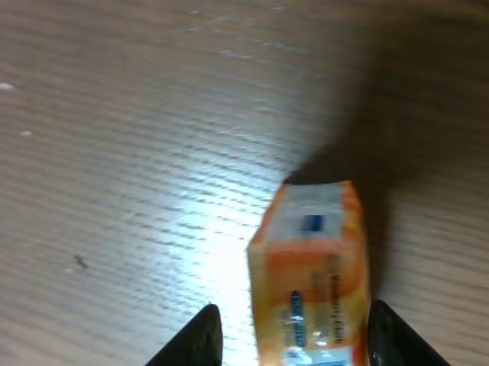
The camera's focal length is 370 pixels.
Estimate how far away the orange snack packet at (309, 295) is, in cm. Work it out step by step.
True size ≈ 2.7 cm
Opposite edges: (253, 299), (367, 292)
Size in the image = √((367 - 253)² + (299 - 292)²) = 114 px
Depth = focal length × true size / size in the image = 370 × 2.7 / 114 = 8.8 cm
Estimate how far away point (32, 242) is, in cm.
15.4
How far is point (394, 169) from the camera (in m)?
0.122
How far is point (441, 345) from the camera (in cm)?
13.9
